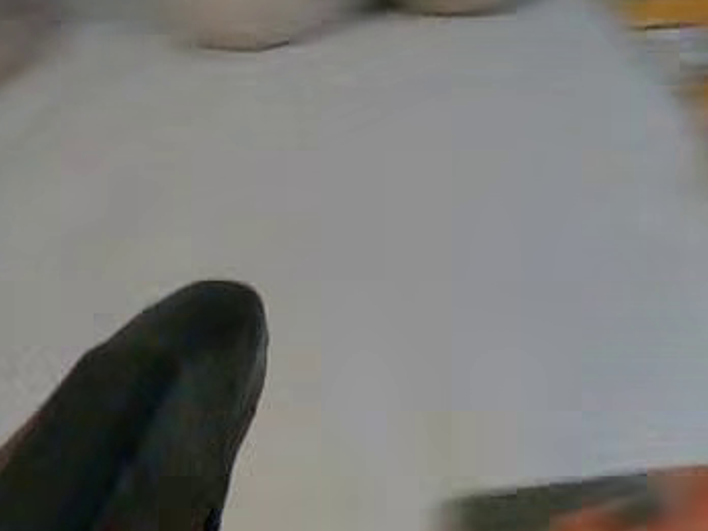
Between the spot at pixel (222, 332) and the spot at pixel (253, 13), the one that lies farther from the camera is the spot at pixel (253, 13).
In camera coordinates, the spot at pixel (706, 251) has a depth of 476 millimetres.
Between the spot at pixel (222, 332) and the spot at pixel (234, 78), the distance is 837 millimetres.
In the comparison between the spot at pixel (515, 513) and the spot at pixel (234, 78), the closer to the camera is the spot at pixel (515, 513).
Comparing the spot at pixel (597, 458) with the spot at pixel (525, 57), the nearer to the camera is the spot at pixel (597, 458).
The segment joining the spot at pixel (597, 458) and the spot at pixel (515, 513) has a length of 48 millimetres.
